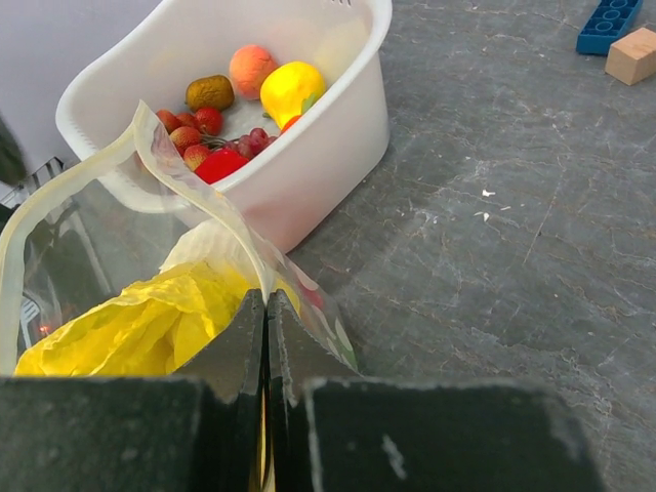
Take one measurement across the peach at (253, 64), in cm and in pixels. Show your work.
True size ~ 6.2 cm
Edges: (237, 91), (263, 48)
Size in the image = sqrt((263 - 237)**2 + (91 - 48)**2) = 50 px
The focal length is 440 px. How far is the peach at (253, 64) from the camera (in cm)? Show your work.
Depth = focal length * true size / size in the image = 440 * 6.2 / 50 = 54.6 cm
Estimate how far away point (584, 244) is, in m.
0.341
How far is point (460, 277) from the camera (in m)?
0.367
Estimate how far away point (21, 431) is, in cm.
3.1
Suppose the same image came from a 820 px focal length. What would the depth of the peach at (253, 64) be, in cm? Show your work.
Depth = focal length * true size / size in the image = 820 * 6.2 / 50 = 101.7 cm
